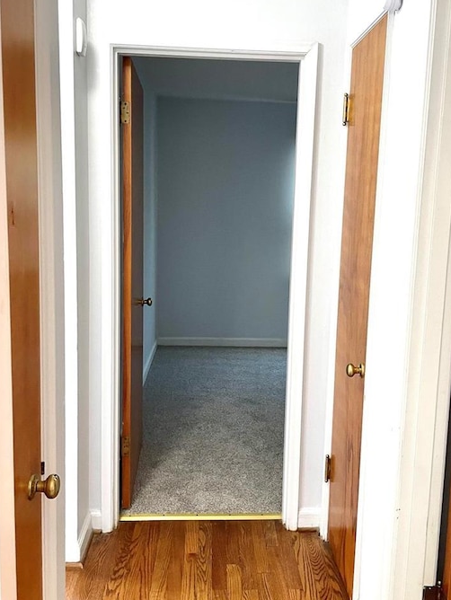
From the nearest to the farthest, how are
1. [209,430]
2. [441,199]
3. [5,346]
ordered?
[5,346] < [441,199] < [209,430]

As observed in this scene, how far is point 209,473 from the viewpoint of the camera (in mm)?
2986

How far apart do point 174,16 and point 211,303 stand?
356 centimetres

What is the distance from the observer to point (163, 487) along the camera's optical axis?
283 centimetres

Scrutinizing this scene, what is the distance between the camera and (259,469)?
3.04 metres

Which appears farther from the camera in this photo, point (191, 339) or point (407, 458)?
point (191, 339)

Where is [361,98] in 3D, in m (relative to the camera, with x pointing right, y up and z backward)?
(0.49, 0.73, -1.95)

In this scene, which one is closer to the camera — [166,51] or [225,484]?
[166,51]

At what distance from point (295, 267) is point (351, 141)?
1.85ft

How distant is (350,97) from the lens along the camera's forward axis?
210 centimetres

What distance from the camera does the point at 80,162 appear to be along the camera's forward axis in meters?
2.13

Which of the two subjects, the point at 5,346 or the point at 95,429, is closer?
the point at 5,346

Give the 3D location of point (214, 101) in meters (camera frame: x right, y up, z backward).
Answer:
(-0.10, 1.86, -5.12)

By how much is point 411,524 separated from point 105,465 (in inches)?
53.7

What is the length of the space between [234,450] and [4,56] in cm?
283

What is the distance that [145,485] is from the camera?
2.84 metres

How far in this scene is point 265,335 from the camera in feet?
18.5

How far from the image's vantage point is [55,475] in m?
0.99

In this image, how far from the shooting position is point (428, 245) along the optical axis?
142 cm

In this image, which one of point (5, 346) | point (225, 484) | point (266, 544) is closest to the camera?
point (5, 346)

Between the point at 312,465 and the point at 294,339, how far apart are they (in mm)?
585

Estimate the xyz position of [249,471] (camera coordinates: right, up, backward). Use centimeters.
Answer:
(13, -93, -302)

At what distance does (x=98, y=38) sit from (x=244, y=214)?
10.7 ft
